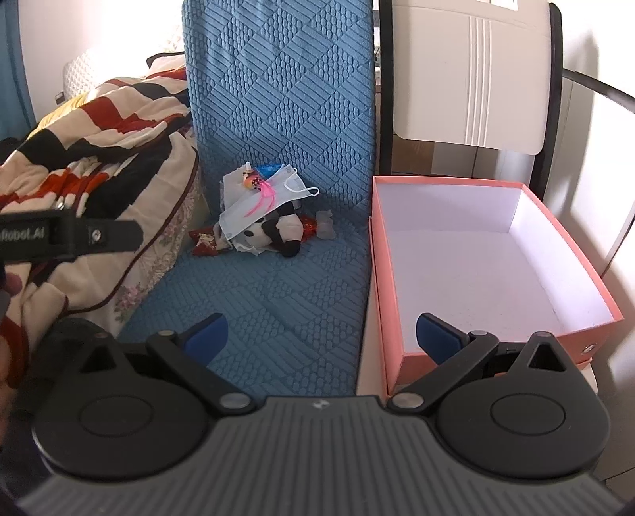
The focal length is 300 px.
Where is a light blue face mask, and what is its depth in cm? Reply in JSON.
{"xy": [242, 216], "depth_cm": 50.6}
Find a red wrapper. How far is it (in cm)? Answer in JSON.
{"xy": [203, 239], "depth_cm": 52.6}
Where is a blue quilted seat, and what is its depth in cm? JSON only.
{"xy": [278, 302], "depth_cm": 43.4}
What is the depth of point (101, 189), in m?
0.407
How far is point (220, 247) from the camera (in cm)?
52.5
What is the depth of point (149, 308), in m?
0.428
